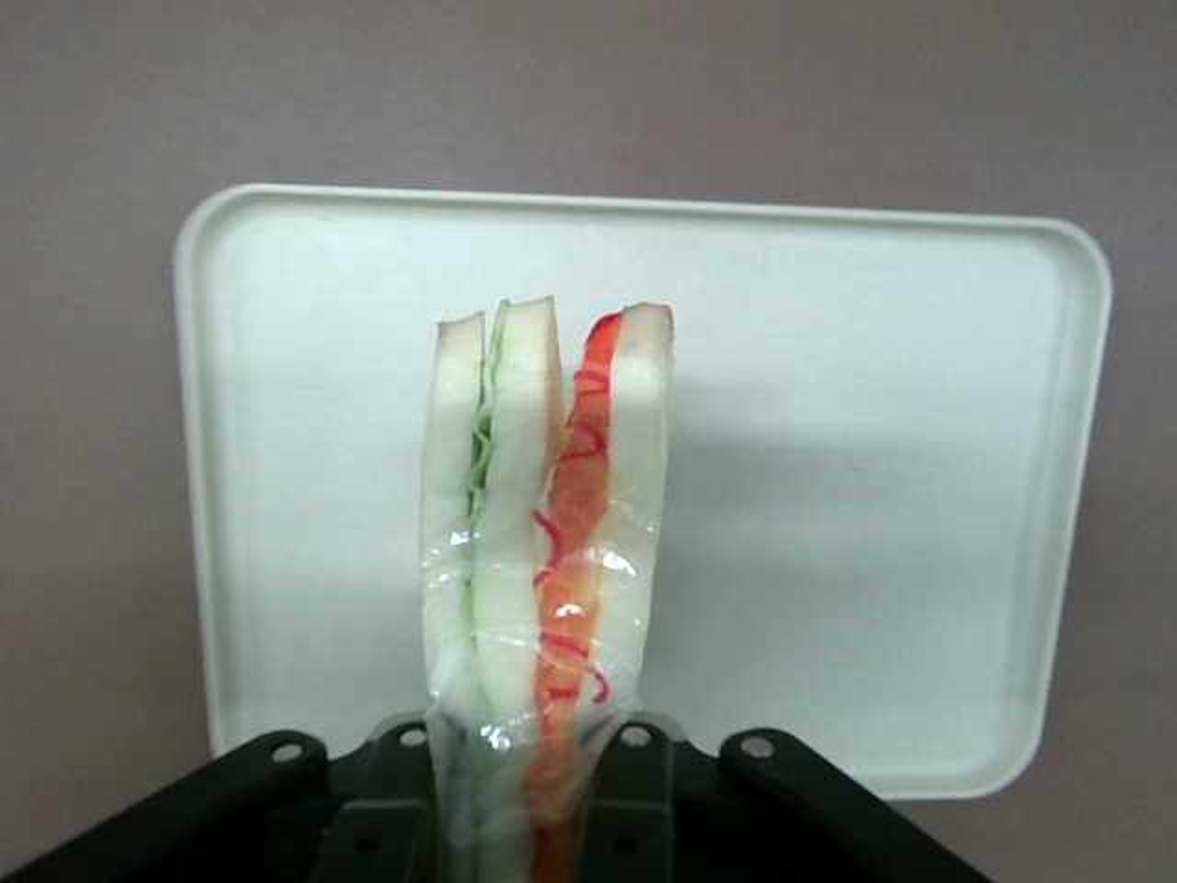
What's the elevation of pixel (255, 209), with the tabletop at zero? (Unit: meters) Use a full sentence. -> Relative to the tabletop, the height of pixel (255, 209) is 0.000 meters.
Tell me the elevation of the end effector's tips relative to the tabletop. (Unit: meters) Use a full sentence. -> To bring its tips level with the tabletop, the hand must descend 0.151 meters.
